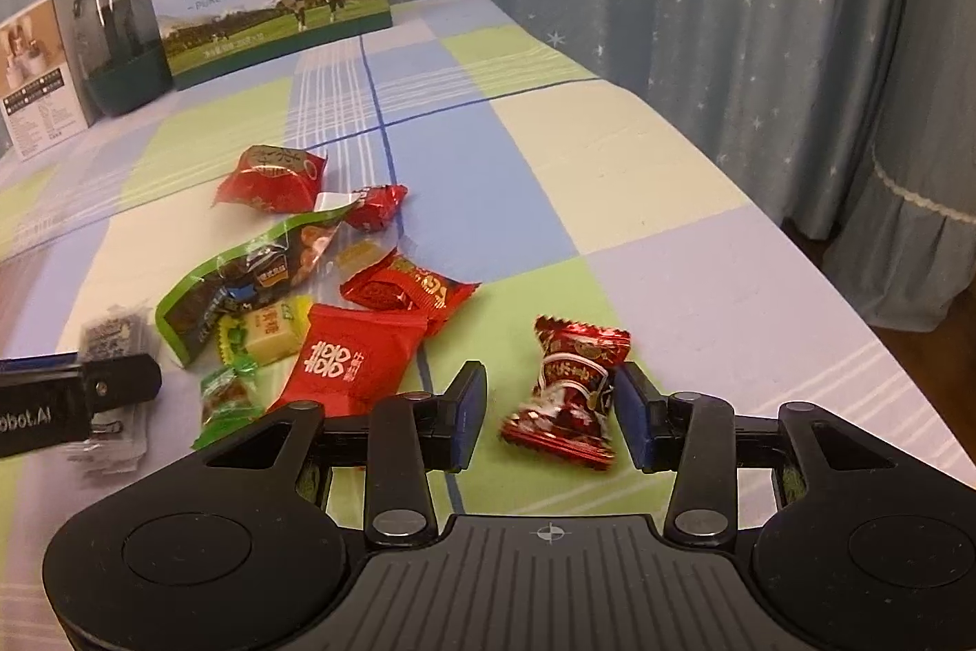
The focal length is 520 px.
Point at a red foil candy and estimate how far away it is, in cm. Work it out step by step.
Pixel: (564, 422)
Opposite edges: (554, 454), (594, 326)
Apparent size = √((594 − 554)² + (454 − 326)²) = 134 px
Actual size ≈ 4.1 cm
Depth = focal length × actual size ÷ apparent size = 520 × 4.1 ÷ 134 = 15.9 cm
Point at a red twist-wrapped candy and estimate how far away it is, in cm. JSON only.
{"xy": [380, 201], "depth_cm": 24.3}
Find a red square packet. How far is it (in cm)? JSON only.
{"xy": [353, 357], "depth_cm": 16.1}
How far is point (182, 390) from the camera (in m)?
0.174
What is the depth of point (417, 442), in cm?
7.8
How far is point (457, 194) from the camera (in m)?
0.271
